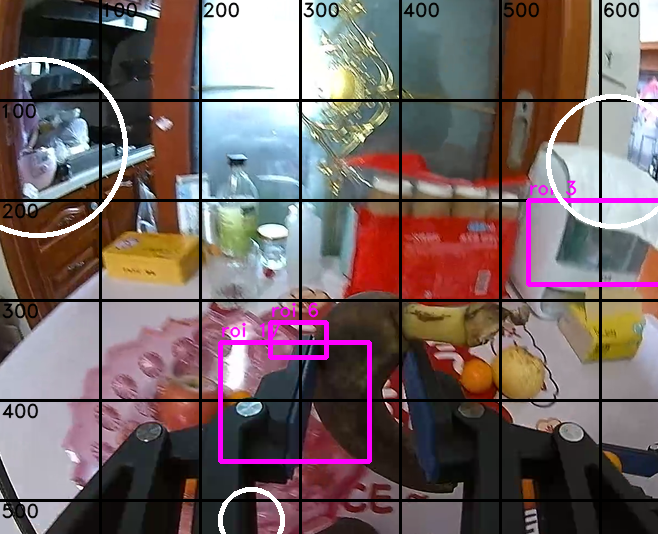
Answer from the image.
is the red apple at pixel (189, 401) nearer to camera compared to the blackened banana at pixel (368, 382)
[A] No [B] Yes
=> A
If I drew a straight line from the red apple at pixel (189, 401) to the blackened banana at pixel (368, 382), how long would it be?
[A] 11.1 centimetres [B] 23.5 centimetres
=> B
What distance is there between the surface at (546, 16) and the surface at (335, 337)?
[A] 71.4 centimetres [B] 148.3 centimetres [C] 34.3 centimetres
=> A
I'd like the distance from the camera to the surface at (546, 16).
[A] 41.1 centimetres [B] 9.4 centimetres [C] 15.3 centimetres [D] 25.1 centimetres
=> A
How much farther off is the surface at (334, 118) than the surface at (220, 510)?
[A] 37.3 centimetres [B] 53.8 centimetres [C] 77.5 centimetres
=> B
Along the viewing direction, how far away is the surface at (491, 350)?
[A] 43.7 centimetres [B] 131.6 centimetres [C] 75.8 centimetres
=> A
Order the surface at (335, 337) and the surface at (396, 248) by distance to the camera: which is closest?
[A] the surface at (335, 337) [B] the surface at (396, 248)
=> A
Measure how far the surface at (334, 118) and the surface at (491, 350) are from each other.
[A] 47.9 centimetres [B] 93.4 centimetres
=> A
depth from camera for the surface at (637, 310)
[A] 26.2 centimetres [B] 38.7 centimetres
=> B
